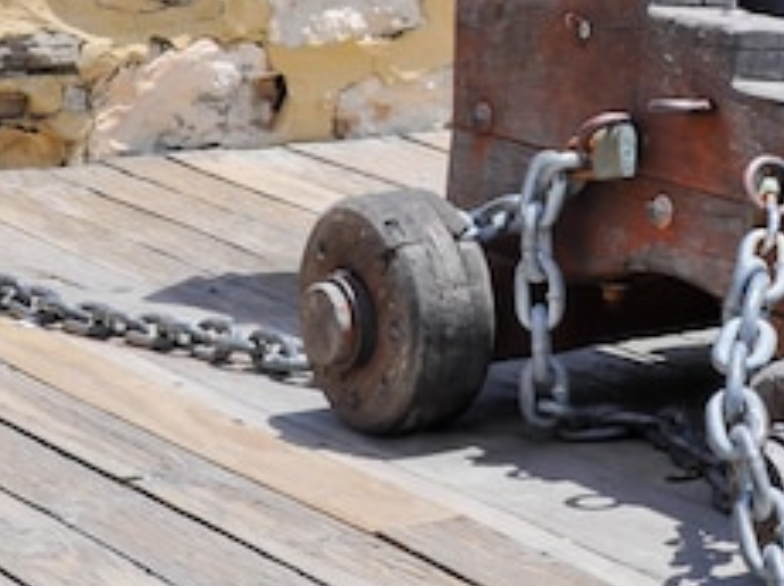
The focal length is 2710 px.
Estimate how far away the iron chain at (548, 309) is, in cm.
342.4
